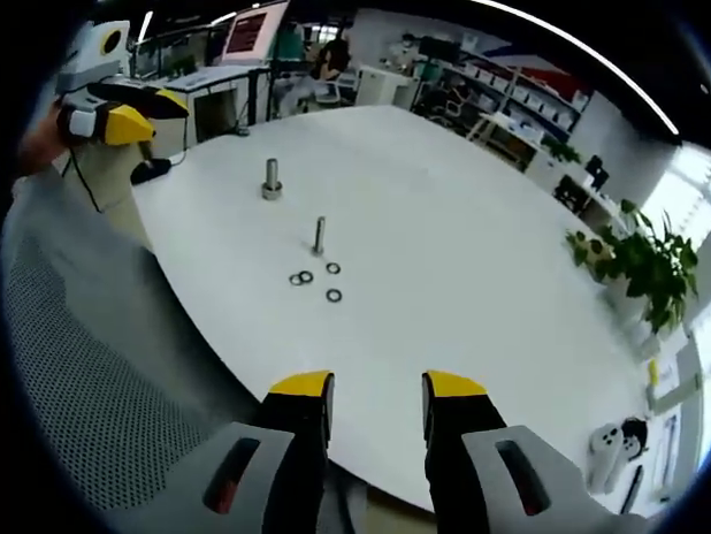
From where the picture was taken, the spot at pixel (x=275, y=97) is about 183.0 centimetres away.
The camera is separated from the spot at pixel (x=300, y=261) by 31.4 centimetres.
Seen from the camera, the spot at pixel (x=199, y=340) lies at a depth of 23.4 centimetres.
